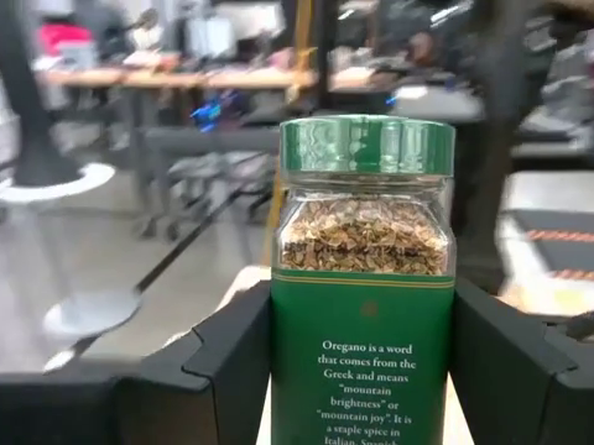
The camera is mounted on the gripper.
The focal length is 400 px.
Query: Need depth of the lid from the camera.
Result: 0.085 m
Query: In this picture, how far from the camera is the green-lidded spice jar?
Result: 0.087 m
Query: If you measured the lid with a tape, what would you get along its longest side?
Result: 0.040 m
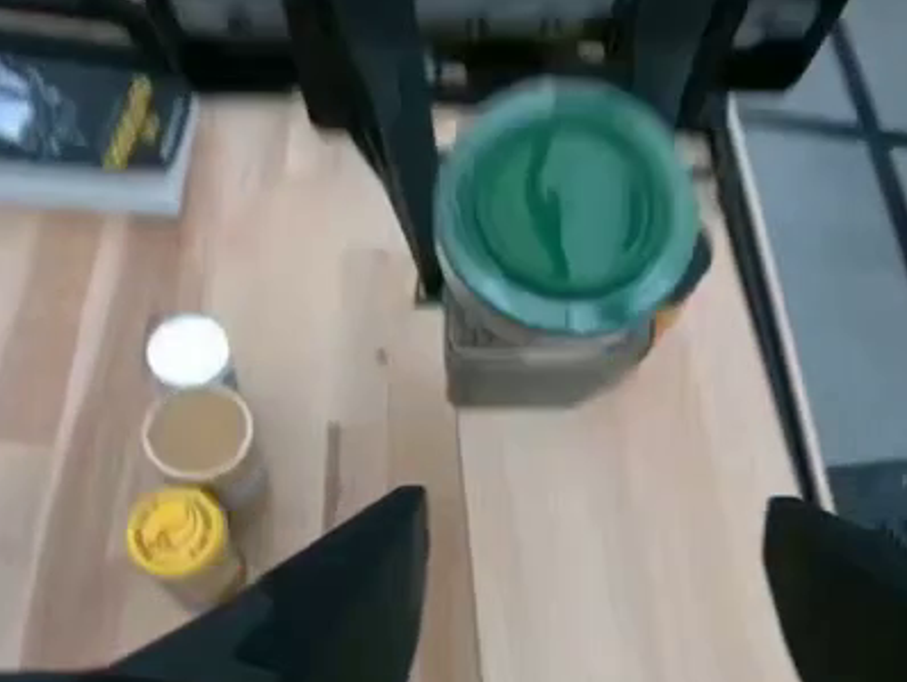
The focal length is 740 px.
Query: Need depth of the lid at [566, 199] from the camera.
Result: 0.125 m
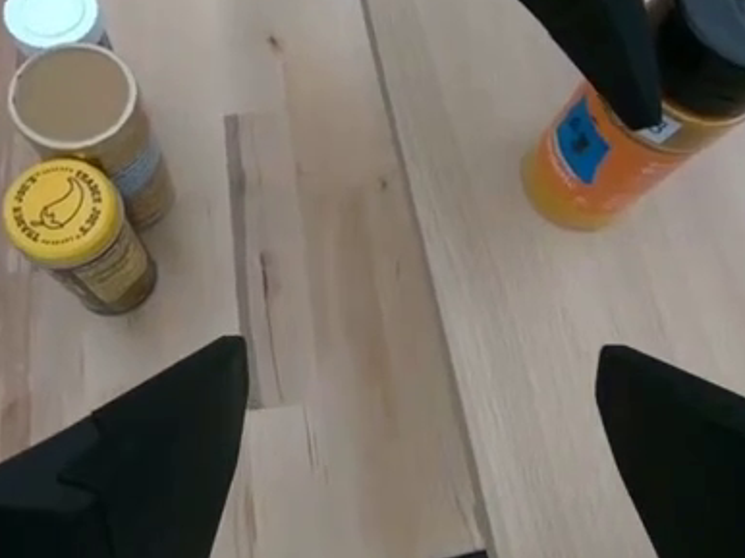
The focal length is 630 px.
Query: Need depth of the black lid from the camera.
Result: 0.165 m
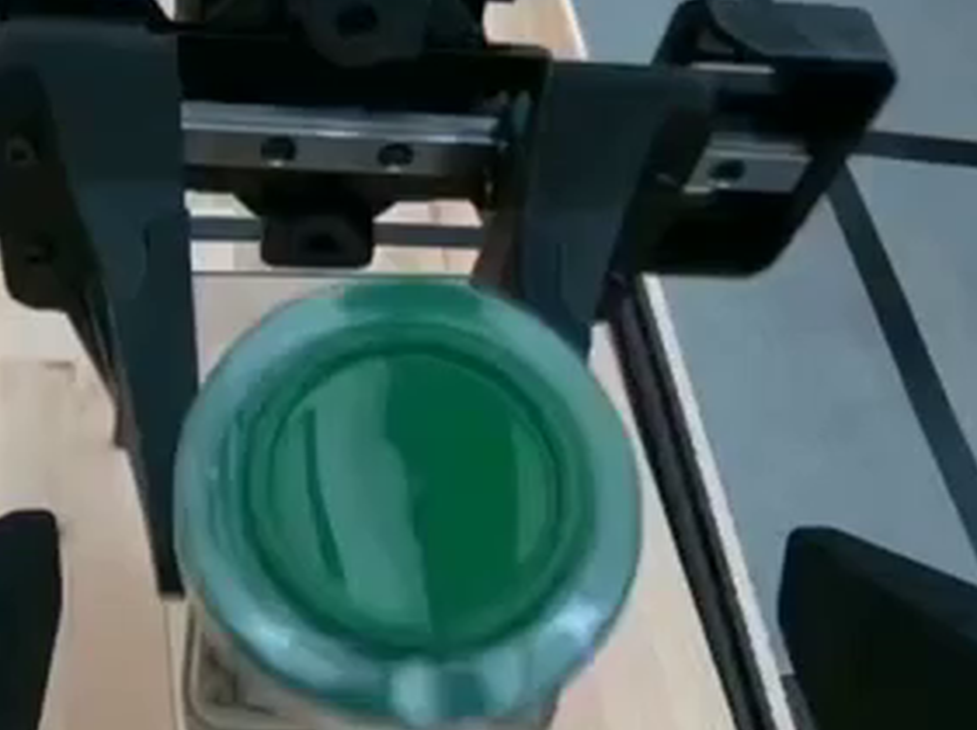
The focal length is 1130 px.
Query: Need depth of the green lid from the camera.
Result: 0.108 m
